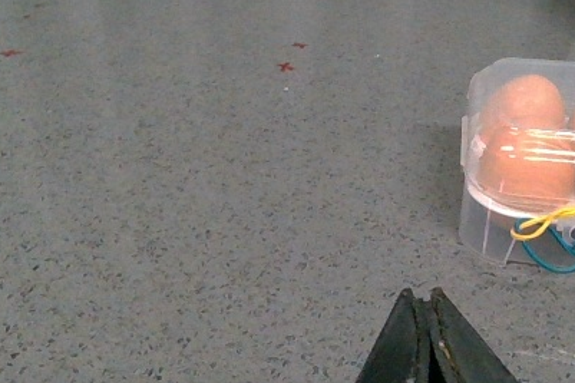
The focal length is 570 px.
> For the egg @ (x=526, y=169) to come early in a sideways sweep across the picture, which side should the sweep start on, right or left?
right
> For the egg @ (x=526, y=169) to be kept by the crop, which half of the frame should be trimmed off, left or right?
left
